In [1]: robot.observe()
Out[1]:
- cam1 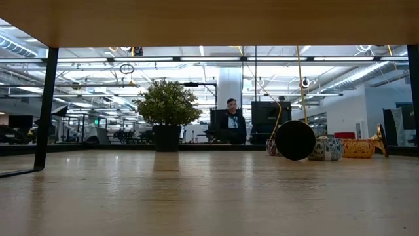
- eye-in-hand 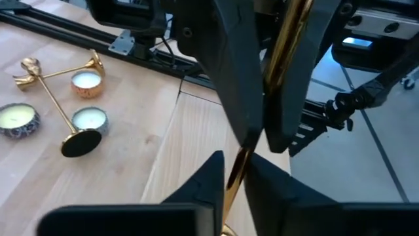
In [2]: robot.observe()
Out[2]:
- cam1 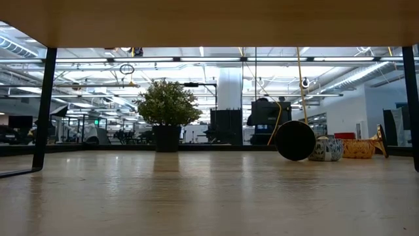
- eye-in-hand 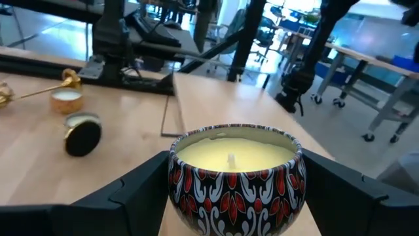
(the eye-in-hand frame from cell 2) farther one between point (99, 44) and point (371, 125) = point (371, 125)
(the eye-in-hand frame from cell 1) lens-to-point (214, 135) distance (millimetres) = 320
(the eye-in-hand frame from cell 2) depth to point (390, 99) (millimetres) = 3188
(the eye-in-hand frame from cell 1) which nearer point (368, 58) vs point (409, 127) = point (368, 58)
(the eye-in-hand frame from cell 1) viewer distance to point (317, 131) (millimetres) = 669
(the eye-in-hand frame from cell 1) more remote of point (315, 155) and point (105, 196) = point (315, 155)
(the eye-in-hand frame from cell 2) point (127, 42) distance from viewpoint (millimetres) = 573
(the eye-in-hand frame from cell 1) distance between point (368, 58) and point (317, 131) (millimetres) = 586
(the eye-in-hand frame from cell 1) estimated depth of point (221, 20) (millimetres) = 77
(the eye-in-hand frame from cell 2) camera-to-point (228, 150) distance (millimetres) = 106
